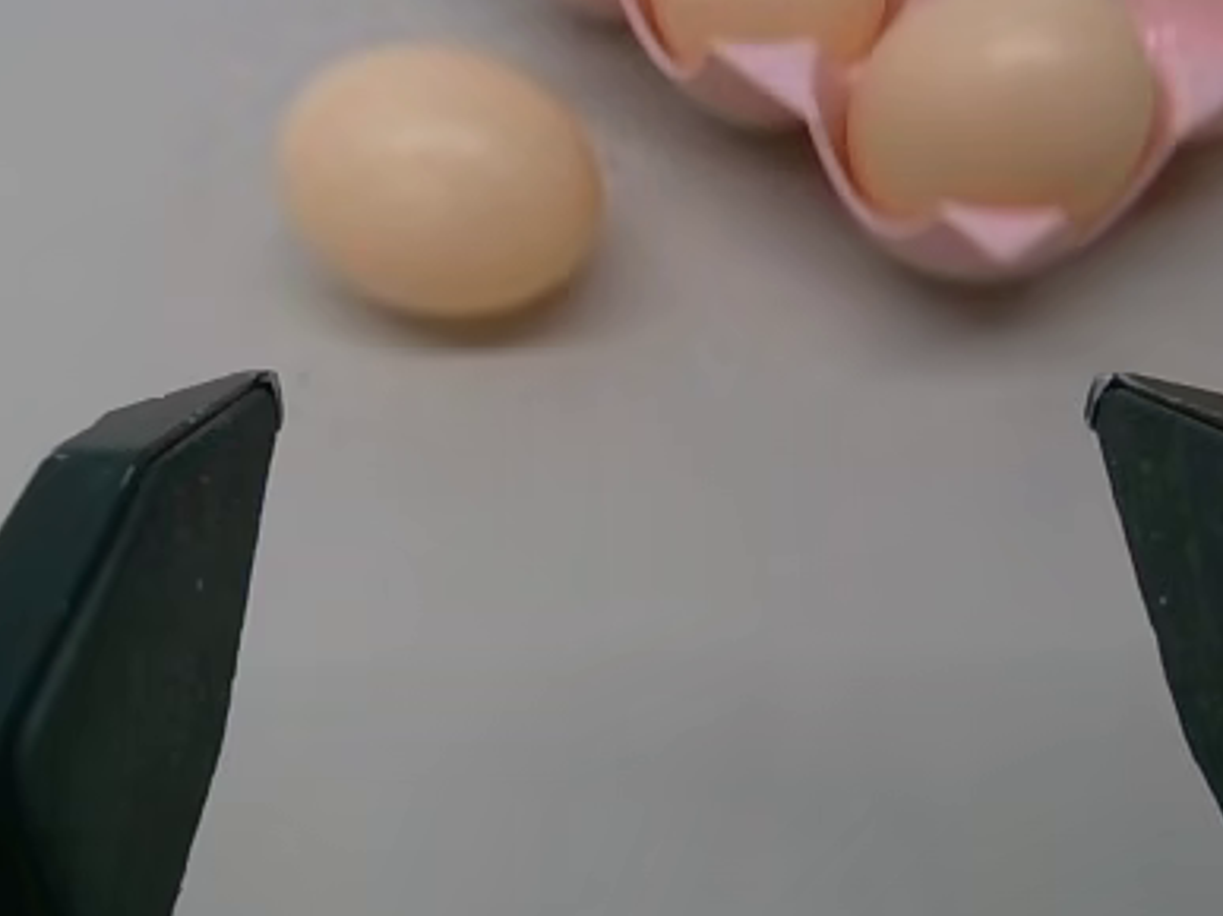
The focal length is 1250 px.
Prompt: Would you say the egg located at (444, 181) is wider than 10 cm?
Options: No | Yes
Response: No

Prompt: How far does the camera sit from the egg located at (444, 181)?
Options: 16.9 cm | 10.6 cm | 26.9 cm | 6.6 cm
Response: 16.9 cm

